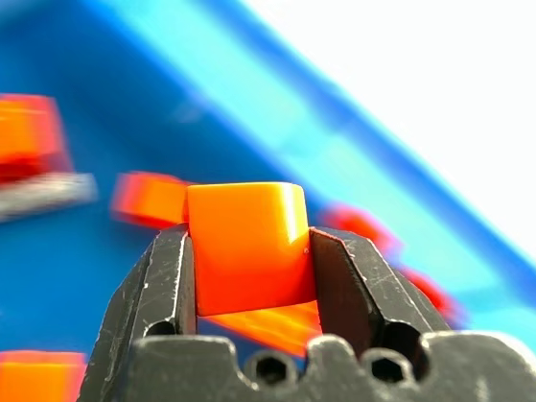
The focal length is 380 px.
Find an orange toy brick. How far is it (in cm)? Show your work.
Position in the image: (250, 268)
Endpoints: (244, 183), (256, 309)
Size in the image = √((256 - 244)² + (309 - 183)²) = 127 px
Real size ≈ 3.2 cm
Depth = focal length · real size / size in the image = 380 · 3.2 / 127 = 9.6 cm
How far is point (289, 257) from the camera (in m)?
0.095
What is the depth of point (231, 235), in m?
0.094
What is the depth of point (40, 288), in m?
0.171
